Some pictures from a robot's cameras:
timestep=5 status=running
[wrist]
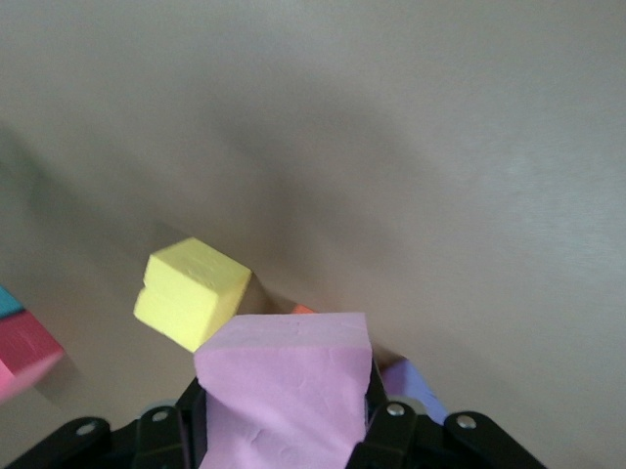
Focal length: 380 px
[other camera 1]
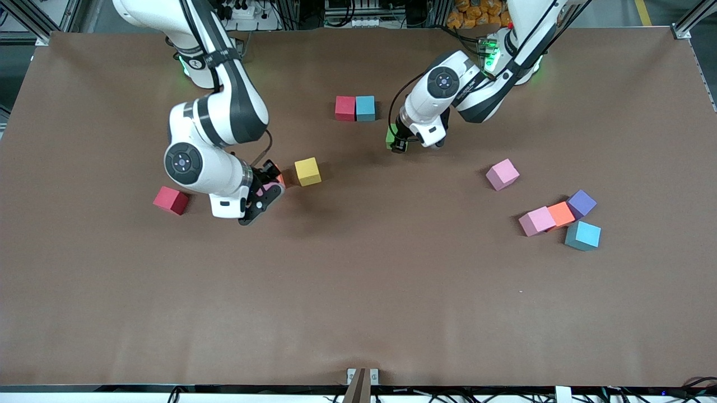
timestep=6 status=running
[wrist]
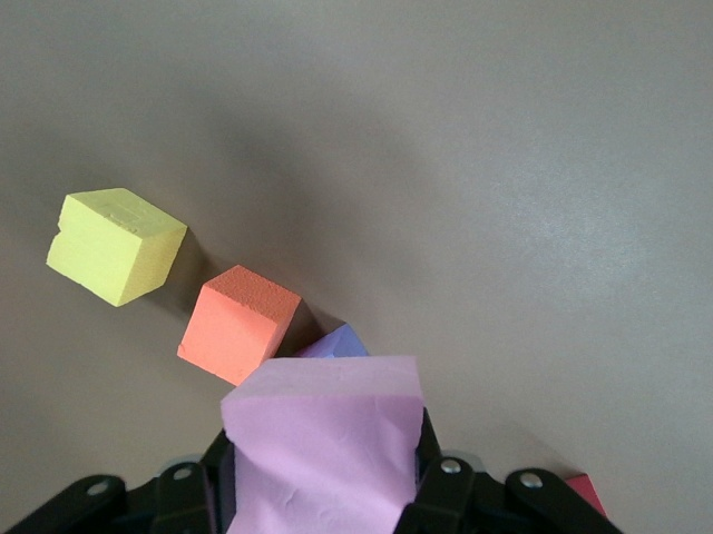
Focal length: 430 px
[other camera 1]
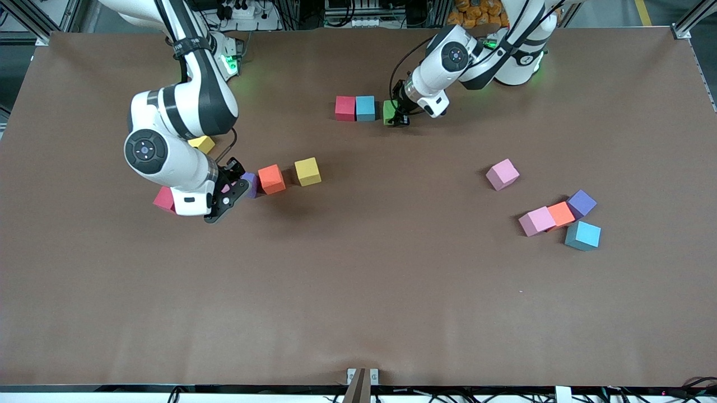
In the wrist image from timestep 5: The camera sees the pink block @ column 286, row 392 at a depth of 0.130 m.
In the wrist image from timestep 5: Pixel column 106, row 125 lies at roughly 0.339 m from the camera.
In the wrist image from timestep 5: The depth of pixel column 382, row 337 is 0.316 m.
